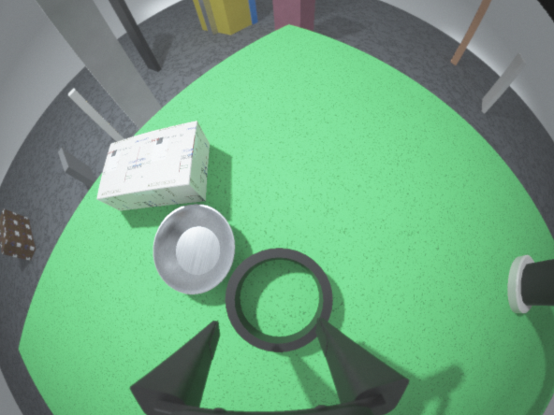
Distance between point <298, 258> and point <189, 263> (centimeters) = 11.0
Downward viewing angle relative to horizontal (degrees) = 71
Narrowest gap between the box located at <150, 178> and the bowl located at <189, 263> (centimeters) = 1.0
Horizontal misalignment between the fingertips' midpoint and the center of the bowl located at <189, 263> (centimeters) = 9.7
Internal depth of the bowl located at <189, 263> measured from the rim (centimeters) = 1.7
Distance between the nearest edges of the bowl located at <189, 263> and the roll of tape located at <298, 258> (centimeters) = 0.5
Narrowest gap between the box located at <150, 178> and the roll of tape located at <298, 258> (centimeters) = 8.1
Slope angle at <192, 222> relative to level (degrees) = 33
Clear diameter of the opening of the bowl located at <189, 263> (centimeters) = 8.5
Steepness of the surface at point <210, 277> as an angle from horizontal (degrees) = 36
